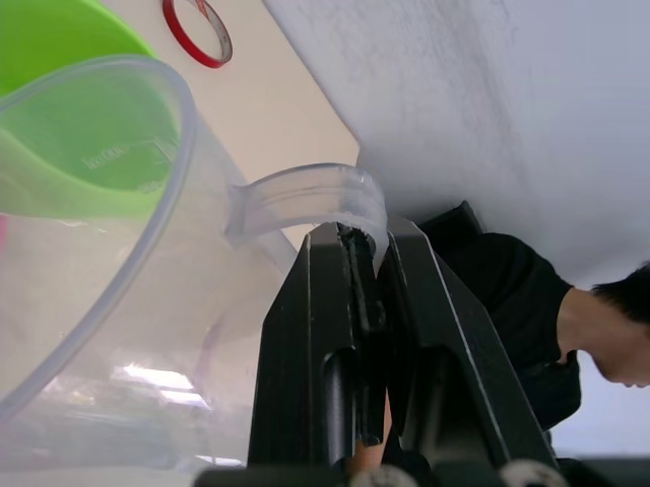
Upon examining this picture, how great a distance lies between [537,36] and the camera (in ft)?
1.709

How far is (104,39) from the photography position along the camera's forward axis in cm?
20.7

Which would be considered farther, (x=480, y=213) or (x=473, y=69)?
(x=480, y=213)

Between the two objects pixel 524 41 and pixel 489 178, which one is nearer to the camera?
pixel 524 41

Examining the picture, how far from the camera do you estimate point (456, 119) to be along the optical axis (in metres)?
0.668

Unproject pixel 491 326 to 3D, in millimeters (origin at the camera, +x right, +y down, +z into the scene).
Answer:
(26, 14, 63)

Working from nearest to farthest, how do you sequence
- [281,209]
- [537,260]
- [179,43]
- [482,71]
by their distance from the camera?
[281,209] < [179,43] < [482,71] < [537,260]

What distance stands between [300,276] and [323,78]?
657 mm

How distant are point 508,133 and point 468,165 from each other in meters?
0.102

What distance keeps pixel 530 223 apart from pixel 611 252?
20.9 cm

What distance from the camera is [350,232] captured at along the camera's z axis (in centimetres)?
7.8

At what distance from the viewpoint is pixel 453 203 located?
33.83 inches

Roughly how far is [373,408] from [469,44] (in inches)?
23.95

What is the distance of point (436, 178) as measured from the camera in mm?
807

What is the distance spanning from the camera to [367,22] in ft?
1.854

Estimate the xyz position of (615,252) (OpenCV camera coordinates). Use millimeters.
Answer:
(657, 29, 888)

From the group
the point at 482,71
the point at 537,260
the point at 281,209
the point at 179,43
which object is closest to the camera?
the point at 281,209

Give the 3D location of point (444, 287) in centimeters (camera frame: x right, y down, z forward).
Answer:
(1.9, 0.8, 6.5)

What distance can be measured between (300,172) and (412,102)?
63.5 cm

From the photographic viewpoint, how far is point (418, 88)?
63.3 cm

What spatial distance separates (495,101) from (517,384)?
65.3cm

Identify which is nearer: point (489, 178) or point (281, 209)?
point (281, 209)

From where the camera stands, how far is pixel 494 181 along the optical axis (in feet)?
2.559
